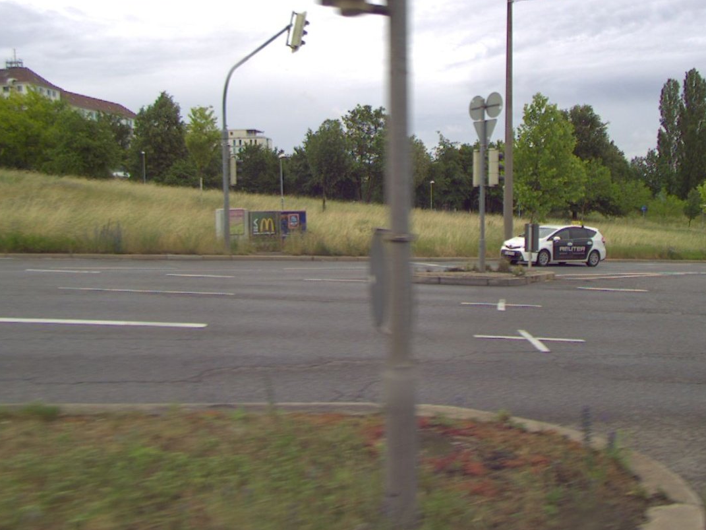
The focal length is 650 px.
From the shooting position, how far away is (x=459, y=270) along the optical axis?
15380mm

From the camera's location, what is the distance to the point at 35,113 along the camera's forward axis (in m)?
58.8

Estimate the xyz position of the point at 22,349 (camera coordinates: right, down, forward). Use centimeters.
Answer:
(-325, 80, 639)

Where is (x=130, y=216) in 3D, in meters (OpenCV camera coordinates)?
(-8.12, -1.70, 23.44)

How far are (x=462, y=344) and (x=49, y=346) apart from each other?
4.47 meters

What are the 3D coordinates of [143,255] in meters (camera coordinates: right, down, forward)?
(-6.21, -0.29, 19.11)

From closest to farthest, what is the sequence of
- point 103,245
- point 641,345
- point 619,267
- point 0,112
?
1. point 641,345
2. point 103,245
3. point 619,267
4. point 0,112

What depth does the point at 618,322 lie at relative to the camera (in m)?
9.83

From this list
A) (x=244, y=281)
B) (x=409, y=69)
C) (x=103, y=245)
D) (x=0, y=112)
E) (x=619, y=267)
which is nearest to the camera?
(x=409, y=69)

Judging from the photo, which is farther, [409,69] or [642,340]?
[642,340]

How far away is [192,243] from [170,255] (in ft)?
3.87

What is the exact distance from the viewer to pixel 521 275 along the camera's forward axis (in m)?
15.7

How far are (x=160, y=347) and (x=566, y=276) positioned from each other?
40.8ft

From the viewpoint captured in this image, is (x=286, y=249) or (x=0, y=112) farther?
(x=0, y=112)

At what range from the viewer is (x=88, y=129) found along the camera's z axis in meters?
52.1

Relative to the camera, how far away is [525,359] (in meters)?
7.00

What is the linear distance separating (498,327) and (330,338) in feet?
8.57

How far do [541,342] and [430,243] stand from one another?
59.1 feet

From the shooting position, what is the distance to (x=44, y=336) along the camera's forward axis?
711cm

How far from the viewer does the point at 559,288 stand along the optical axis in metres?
14.1

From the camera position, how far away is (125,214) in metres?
24.1

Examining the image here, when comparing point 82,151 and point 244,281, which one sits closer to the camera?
point 244,281

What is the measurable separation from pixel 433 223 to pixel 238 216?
1059cm
